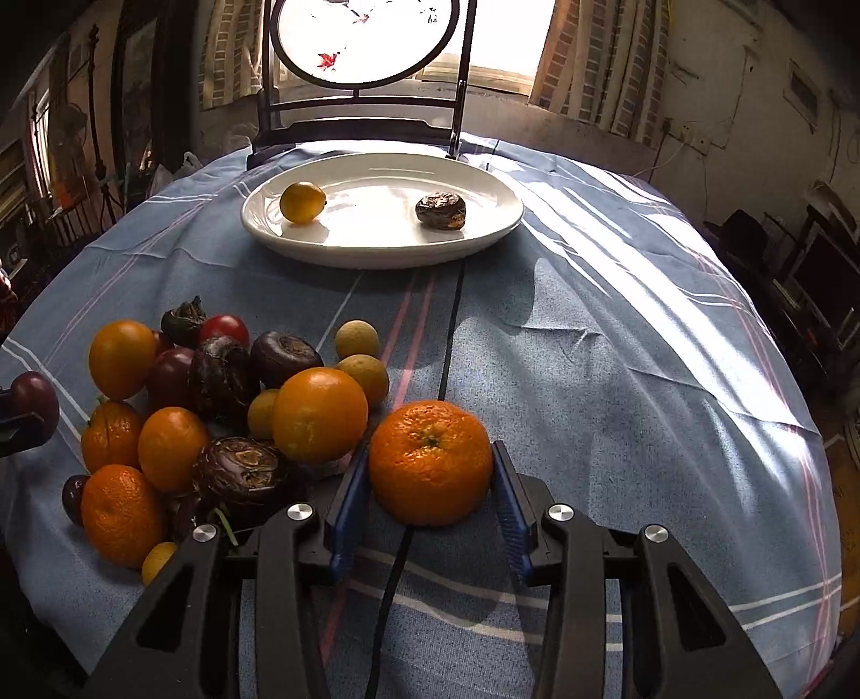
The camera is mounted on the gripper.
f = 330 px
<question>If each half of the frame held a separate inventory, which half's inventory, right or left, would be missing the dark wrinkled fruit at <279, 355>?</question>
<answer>right</answer>
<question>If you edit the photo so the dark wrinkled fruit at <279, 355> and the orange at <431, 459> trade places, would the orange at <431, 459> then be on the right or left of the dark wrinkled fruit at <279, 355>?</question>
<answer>left</answer>
